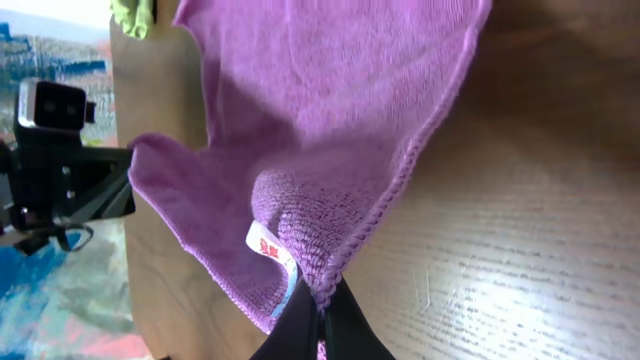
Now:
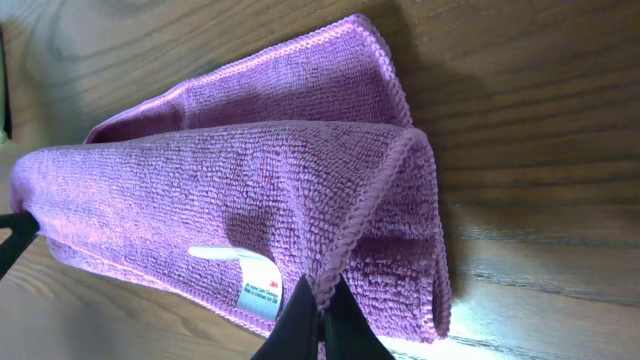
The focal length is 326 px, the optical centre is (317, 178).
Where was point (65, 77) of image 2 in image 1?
out of view
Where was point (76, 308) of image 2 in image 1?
[191, 140]
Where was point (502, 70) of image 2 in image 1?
out of view
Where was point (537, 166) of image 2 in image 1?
out of view
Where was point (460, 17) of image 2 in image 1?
out of view
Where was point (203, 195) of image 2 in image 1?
out of view
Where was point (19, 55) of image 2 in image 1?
out of view
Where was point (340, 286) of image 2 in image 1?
on the gripper
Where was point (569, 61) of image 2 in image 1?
out of view
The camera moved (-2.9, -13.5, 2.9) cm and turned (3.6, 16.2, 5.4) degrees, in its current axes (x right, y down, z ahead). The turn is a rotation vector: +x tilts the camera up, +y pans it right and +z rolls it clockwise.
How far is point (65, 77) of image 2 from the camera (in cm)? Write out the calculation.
Same point in image 1: out of view, so can't triangulate
Estimated depth ≈ 29.2 cm
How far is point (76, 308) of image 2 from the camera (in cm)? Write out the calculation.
Same point in image 1: (191, 140)
Lens distortion: small
Without the rotation = (191, 140) rotated by (-3.6, -16.2, -5.4) degrees = (67, 175)
Disparity in y = 175 - 308 = -133 px
Pixels from centre = 175 - 178 = -3 px
Depth = (focal length · move down - pixels from centre · move ahead) / disparity = (326 · (-13.5) - (-3) · 2.9) / (-133) = (-4401 - (-8.7)) / (-133) = -4392.3 / (-133) = 33.0 cm
